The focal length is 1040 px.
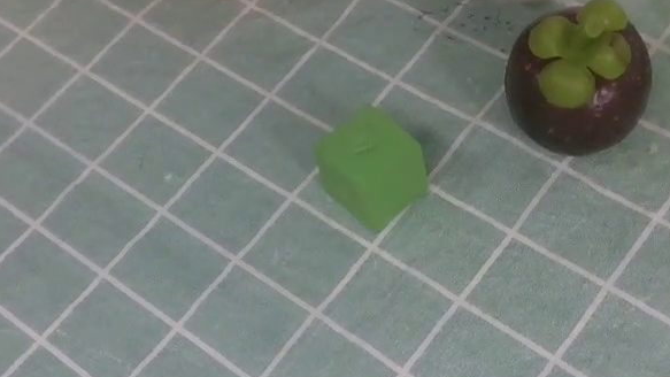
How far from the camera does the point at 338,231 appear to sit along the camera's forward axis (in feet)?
1.538

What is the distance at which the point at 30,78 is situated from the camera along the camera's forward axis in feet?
1.814

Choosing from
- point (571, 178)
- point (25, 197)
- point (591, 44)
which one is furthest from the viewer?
point (25, 197)

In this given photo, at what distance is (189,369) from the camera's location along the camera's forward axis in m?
0.443

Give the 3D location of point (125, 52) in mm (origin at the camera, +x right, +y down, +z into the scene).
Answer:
(-109, -71, 552)

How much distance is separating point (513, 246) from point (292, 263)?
0.098m

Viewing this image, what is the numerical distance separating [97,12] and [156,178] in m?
0.121

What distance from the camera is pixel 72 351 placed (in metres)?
0.458

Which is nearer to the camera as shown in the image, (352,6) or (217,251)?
(217,251)

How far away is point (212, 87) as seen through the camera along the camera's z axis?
52.8 cm

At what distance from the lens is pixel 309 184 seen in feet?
1.592

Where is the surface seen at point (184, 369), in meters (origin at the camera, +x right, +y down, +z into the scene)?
(-0.064, 0.077, 0.444)

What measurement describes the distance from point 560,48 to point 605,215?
0.076 m

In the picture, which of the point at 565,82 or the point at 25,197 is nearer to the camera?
the point at 565,82

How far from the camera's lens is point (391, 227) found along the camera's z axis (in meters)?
0.465

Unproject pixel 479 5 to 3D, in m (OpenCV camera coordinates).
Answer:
(0.073, -0.092, 0.528)

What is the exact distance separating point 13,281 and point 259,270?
116mm

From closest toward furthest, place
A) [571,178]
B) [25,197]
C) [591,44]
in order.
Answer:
[591,44] < [571,178] < [25,197]

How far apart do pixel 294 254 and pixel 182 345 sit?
0.208 ft

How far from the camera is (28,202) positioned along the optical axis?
0.509 meters

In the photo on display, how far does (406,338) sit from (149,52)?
21.6 centimetres

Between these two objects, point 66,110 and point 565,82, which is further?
point 66,110

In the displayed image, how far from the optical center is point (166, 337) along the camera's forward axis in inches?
17.88
